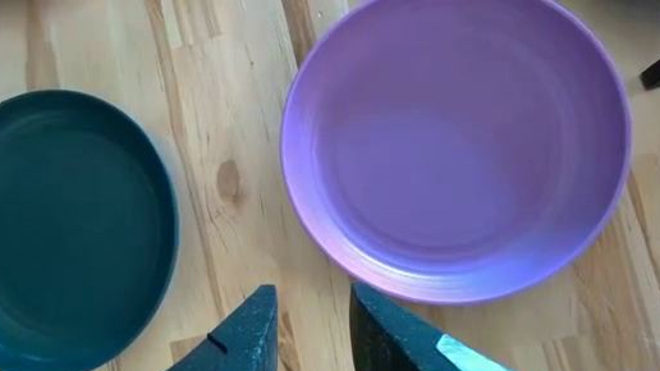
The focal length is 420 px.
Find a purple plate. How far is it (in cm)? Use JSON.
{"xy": [455, 126], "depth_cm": 26.9}
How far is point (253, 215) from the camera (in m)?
0.288
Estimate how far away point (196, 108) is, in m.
0.301
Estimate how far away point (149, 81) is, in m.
0.309
